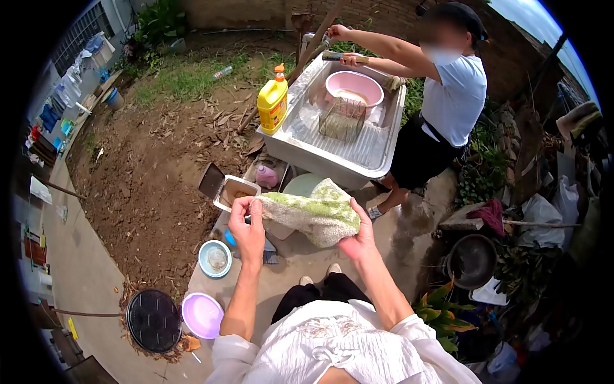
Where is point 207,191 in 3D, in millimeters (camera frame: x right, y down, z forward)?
(-601, -71, 979)

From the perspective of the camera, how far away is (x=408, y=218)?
158.4cm

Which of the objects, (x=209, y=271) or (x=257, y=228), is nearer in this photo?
(x=257, y=228)

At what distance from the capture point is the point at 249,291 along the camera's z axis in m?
0.330

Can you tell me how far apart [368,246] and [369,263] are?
0.034 m

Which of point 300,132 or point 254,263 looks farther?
point 300,132

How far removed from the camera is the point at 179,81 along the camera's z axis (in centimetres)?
188.0

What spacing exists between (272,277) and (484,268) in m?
1.668

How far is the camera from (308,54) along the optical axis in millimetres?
723

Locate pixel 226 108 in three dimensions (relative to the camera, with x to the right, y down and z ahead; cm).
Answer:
(-98.3, -104.9, 183.7)

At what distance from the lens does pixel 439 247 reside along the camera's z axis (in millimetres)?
1529

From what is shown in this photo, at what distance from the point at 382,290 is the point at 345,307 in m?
0.102

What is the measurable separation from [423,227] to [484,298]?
0.883 m

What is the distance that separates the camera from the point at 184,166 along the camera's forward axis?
1.559m

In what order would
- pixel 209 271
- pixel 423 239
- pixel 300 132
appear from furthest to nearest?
pixel 423 239
pixel 209 271
pixel 300 132

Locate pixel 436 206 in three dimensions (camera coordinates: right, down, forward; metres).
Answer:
(1.173, 0.021, 1.651)

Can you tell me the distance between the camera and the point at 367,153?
82.1cm

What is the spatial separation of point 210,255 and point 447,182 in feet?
7.621

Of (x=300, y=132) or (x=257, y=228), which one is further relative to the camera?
(x=300, y=132)

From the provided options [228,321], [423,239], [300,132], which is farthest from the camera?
[423,239]

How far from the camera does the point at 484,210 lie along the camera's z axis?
43.01 inches

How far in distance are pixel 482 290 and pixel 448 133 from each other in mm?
1338

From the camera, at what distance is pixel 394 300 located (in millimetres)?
349
